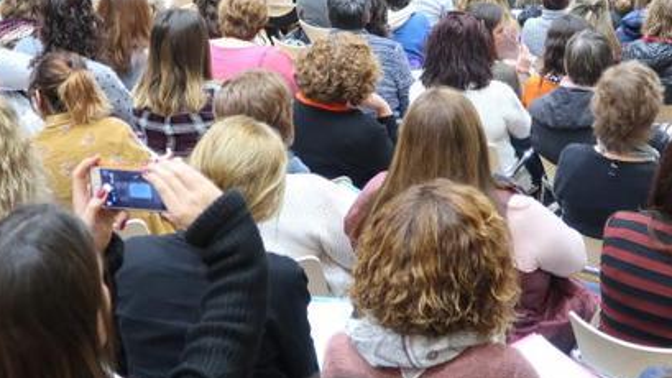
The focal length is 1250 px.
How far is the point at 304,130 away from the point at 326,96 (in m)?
0.17

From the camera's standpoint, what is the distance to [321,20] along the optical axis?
808 centimetres

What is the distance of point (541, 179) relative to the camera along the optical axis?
5745 millimetres

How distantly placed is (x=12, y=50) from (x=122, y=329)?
320 cm

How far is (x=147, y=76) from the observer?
505 centimetres

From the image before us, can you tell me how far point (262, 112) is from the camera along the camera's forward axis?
427cm

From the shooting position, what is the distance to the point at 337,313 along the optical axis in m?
3.40

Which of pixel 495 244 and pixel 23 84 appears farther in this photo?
pixel 23 84

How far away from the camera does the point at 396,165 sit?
145 inches

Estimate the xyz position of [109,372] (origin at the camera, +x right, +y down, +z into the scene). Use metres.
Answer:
(-0.33, 0.27, 1.84)

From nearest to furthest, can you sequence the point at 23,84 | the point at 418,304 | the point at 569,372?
the point at 418,304
the point at 569,372
the point at 23,84

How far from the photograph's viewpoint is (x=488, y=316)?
2.55 meters

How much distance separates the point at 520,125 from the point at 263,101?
1.53 meters

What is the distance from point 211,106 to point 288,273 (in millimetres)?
2305

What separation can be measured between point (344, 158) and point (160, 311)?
6.45 feet

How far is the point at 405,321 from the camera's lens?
2.53 meters

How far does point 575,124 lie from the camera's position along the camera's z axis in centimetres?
511

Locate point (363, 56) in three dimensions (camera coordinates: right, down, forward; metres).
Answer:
(0.11, -0.50, 4.70)

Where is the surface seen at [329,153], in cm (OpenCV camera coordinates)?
(-2, -14, 478)

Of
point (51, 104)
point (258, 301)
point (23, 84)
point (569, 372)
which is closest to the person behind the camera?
point (258, 301)

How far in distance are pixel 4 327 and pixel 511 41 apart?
5.19m
